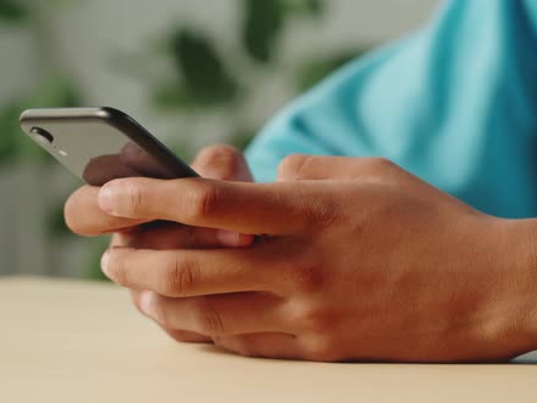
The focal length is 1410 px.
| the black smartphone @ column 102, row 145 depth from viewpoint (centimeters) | 57.2 |
